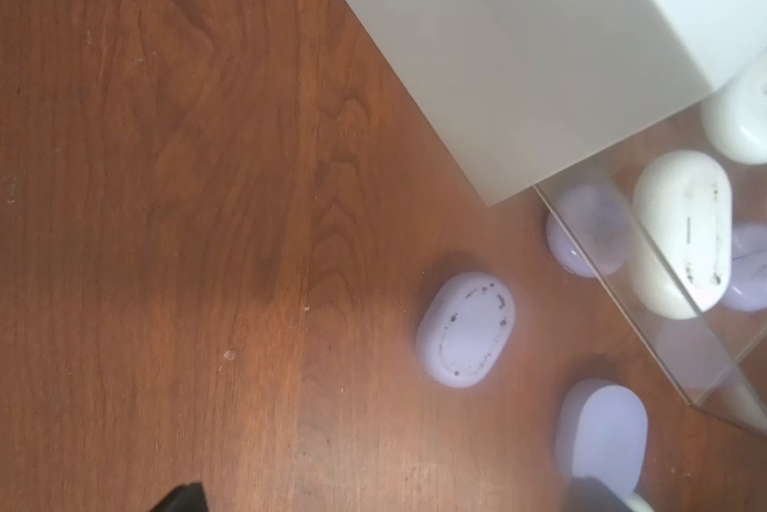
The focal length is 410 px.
Laterally, the lavender oval case near 467,326 lies away from the gripper tips by 38 millimetres to the right.
Counting only the direction the gripper points, the lavender oval case near 467,326 is ahead of the jaw tips by 106 millimetres.
